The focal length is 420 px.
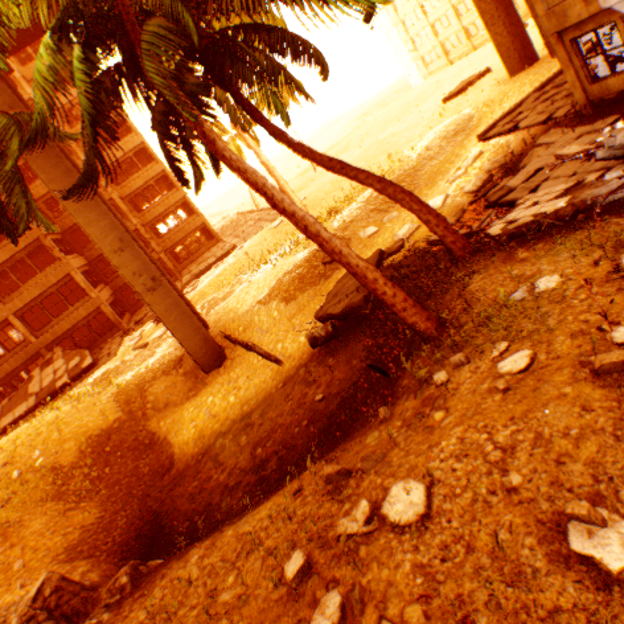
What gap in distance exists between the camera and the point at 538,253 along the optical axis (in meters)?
7.88

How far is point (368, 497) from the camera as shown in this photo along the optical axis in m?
5.30

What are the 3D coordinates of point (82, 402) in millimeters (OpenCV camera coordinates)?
(-10661, 4109, 19256)

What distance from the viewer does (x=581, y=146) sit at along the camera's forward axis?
12.3 m

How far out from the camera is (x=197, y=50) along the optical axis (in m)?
9.54

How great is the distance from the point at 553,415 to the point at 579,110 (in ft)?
44.3

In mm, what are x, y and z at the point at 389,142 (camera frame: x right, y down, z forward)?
(6063, -13679, 33188)

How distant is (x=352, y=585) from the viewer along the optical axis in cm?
432

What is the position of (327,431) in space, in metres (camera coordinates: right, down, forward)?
(0.28, 2.55, 9.53)

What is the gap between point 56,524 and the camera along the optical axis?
11.6 meters

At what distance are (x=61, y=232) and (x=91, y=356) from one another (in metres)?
11.8

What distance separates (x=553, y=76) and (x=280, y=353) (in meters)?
17.5

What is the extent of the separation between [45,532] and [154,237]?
102 feet

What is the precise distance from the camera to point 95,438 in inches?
639

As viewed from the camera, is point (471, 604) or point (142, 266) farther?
point (142, 266)

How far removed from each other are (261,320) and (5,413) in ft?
60.9

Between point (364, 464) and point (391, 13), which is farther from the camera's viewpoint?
point (391, 13)

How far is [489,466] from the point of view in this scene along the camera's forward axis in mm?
4579

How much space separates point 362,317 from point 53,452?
1213 centimetres

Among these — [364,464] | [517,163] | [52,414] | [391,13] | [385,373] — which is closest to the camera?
[364,464]

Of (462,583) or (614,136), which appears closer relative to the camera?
(462,583)

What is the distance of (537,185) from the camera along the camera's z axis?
11832mm

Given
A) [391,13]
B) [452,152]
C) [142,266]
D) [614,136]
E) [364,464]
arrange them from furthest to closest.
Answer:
[391,13]
[452,152]
[142,266]
[614,136]
[364,464]
